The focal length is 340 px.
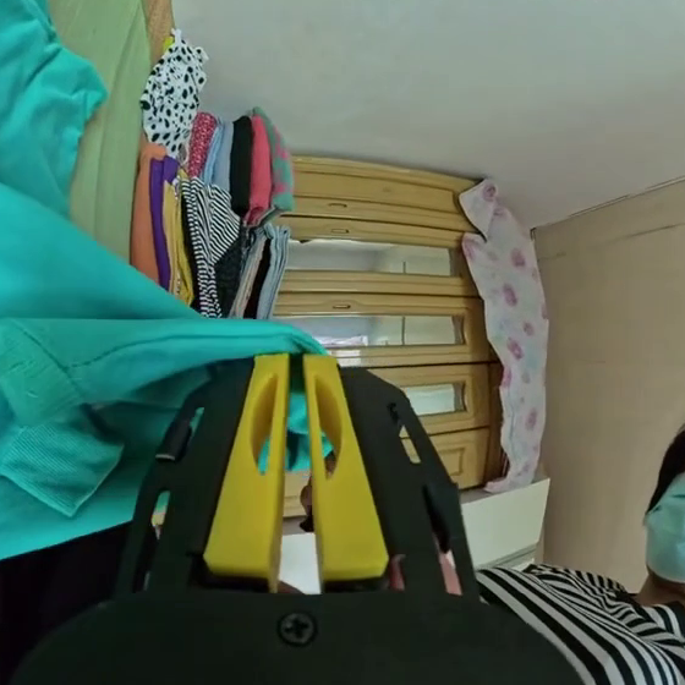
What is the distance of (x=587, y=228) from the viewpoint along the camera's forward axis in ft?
8.57

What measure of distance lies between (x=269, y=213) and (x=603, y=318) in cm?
283.6

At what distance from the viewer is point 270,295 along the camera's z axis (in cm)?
133.7

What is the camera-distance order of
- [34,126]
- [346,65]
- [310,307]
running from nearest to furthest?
[34,126]
[346,65]
[310,307]

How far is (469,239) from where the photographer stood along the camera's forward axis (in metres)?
2.24

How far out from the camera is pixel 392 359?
6.883ft

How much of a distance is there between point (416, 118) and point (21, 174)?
1.93 meters

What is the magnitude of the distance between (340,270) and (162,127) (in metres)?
1.30

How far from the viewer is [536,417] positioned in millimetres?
2425

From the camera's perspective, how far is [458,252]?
7.490ft

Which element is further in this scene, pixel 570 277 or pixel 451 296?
pixel 570 277

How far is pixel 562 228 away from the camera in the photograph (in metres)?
2.88

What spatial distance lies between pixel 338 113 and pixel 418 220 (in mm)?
858

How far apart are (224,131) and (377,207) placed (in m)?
1.03

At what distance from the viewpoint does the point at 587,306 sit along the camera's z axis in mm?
2704

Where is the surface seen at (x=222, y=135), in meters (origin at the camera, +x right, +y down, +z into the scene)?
(-0.494, -0.909, 1.290)

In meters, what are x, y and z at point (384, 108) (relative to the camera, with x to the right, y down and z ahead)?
(0.246, -1.209, 1.568)

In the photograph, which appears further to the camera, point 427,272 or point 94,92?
point 427,272

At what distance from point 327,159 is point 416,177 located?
62.0 cm

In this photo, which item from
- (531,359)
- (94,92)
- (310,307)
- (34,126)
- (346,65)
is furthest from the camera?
(531,359)

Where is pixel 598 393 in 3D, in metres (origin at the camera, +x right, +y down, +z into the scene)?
(2.278, 0.396, 2.582)

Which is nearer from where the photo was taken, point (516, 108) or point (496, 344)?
point (516, 108)

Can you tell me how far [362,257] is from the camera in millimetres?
2042
